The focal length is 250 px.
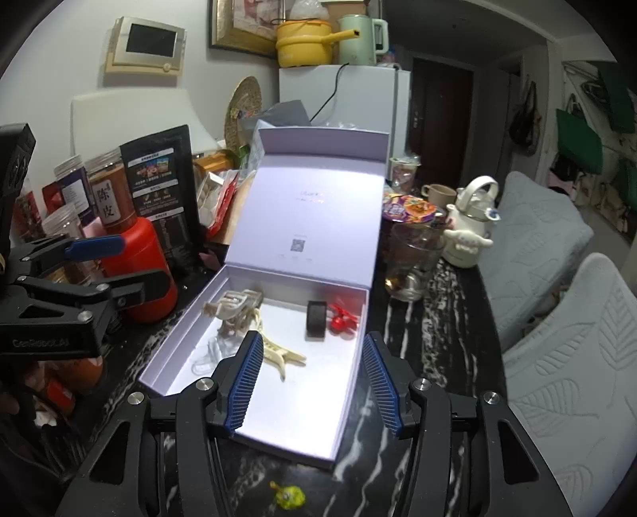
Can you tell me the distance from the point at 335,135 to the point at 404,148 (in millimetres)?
603

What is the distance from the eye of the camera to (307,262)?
1.122 ft

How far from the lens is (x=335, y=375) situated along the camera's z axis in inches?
11.04

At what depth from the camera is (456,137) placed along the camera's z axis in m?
2.701

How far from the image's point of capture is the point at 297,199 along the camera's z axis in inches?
14.69

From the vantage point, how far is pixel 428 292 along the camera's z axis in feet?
1.309

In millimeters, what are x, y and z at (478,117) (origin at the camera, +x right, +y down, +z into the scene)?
(2237, -2101, 2271)

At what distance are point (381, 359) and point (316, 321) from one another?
0.709 feet

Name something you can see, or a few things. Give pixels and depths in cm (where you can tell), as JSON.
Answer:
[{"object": "red bottle", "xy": [141, 247], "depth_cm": 27.5}, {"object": "black pouch", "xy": [165, 190], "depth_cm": 33.2}, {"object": "yellow pot", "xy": [304, 42]}, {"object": "fridge", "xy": [358, 103], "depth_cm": 74.0}, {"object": "marbled black tabletop", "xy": [449, 318], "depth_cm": 34.9}, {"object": "glass", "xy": [412, 258]}]

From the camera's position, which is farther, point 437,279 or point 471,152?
point 471,152

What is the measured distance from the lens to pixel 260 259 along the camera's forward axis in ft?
1.164

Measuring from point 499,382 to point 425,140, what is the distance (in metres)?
3.663

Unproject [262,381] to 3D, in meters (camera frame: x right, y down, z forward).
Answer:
(-0.062, 0.133, 0.273)

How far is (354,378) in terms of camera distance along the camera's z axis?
226 millimetres

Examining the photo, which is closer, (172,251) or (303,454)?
(303,454)

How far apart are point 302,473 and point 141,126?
67.4cm

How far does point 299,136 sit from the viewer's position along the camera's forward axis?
37.1 cm

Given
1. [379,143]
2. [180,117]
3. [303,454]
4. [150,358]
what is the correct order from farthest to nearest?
1. [180,117]
2. [379,143]
3. [150,358]
4. [303,454]
